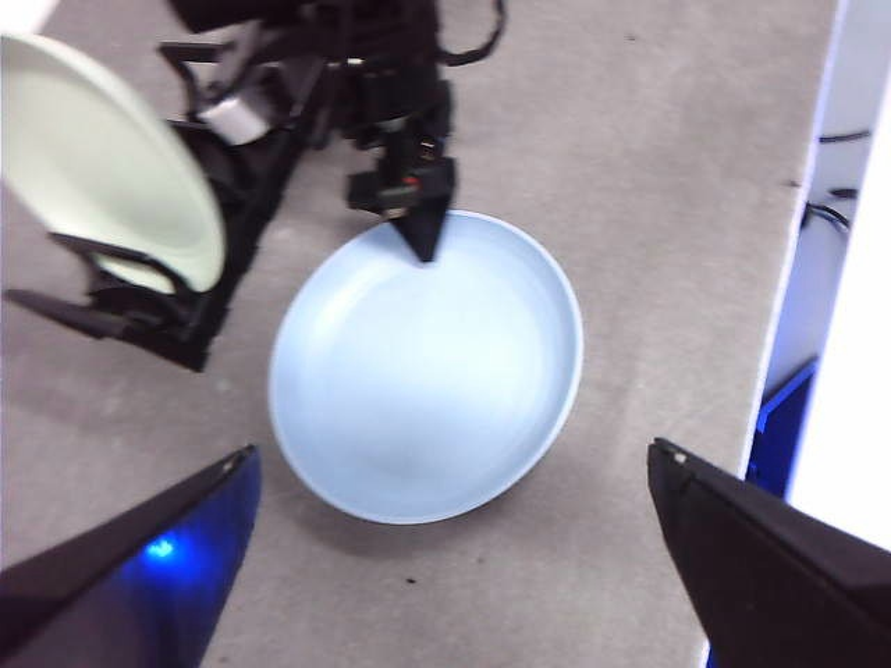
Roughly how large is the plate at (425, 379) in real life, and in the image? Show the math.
True size ≈ 20.0 cm
Edges: (308, 484), (543, 249)
Apparent size = √((543 − 308)² + (484 − 249)²) = 332 px
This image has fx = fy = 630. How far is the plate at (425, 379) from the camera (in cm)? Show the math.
Distance from the camera = focal length × true size / apparent size = 630 × 20.0 / 332 = 38.0 cm
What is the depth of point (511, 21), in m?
0.48
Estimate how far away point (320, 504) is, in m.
0.40
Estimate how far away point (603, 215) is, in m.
0.40
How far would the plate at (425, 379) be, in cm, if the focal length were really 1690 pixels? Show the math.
Distance from the camera = focal length × true size / apparent size = 1690 × 20.0 / 332 = 101.8 cm
